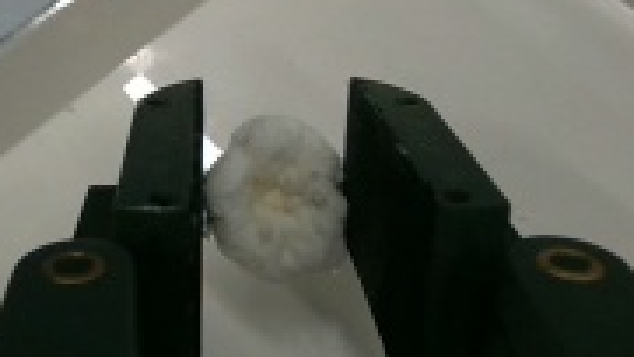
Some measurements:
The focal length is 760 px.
(1) i need the depth for the point at (537, 225)
No need to be exact. Say it as you would aloud.
Solution: thirteen centimetres
(2) Which one is less deep in the scene, the point at (450, 334) or the point at (169, 8)?
Solution: the point at (450, 334)
(3) Estimate how far from the lens the point at (96, 43) is. No need to be exact. Say it as you would aloud.
Solution: fourteen centimetres
(4) Camera distance of the point at (281, 22)? No need to be exact. Say it as you would aloud.
Solution: fifteen centimetres
